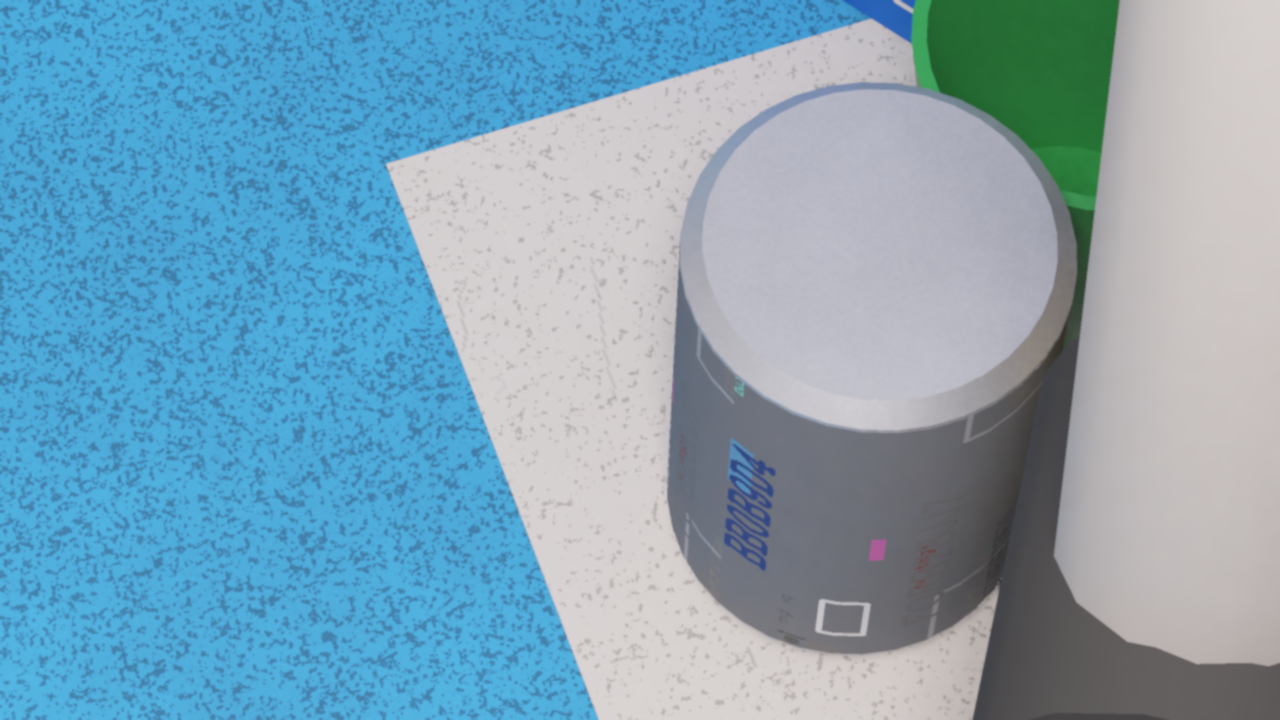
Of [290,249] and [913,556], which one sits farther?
[290,249]

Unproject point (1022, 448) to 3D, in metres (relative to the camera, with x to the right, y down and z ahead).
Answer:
(0.073, 0.017, 0.854)

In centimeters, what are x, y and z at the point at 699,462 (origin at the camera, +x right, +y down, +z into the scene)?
(1.2, 2.0, 86.9)

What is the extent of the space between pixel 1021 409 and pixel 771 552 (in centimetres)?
6.6

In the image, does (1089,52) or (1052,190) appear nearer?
(1052,190)

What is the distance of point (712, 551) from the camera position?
0.89 m

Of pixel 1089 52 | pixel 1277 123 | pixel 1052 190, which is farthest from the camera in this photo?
pixel 1089 52

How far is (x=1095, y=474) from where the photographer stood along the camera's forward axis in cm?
66.6

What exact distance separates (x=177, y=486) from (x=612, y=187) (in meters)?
0.12

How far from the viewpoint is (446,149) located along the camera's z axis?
0.96 metres

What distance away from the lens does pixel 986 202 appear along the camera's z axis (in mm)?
833

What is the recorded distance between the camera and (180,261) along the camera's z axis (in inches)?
37.43

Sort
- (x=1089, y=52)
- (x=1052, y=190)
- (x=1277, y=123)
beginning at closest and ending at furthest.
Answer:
(x=1277, y=123) < (x=1052, y=190) < (x=1089, y=52)

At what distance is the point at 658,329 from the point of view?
94.4cm

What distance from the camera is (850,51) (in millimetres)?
977

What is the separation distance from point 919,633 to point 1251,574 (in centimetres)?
24.0

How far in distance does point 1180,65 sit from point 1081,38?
1.237 ft

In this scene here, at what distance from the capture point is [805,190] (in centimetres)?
83.4

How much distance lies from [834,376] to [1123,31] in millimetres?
247

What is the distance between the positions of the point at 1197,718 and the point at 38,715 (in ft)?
0.97

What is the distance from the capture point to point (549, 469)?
0.93 m

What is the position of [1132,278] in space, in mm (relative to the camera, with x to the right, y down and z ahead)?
(67, -11, 610)

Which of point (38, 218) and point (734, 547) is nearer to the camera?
point (734, 547)
